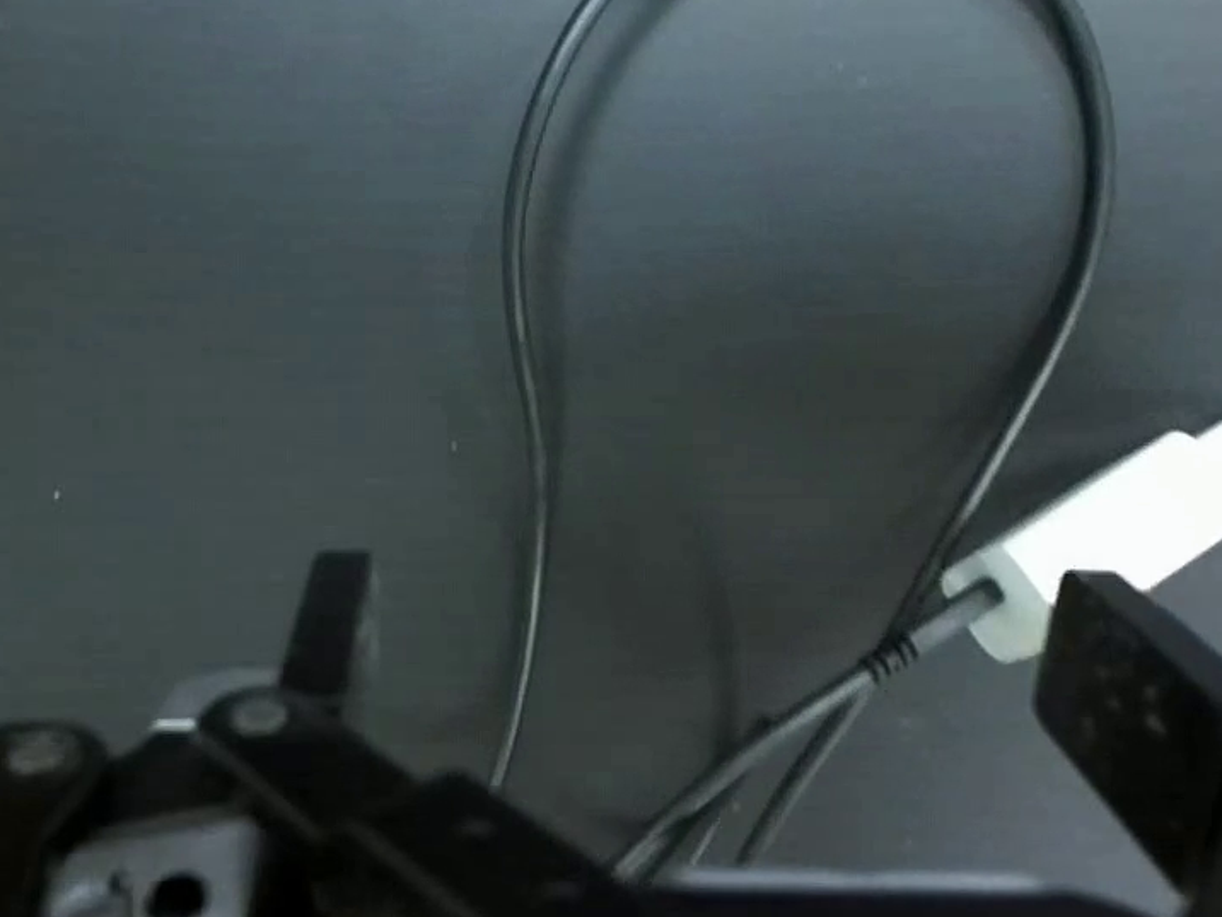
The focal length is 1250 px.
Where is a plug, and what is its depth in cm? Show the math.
Pixel: (1152, 511)
Endpoints: (1114, 462), (1181, 568)
Size in the image = sqrt((1181 - 1114)**2 + (568 - 462)**2) = 125 px
Actual size ~ 2.9 cm
Distance from the camera = focal length * actual size / size in the image = 1250 * 2.9 / 125 = 29.0 cm
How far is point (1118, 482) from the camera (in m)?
0.293
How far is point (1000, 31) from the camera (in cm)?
27.8
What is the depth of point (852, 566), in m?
0.331
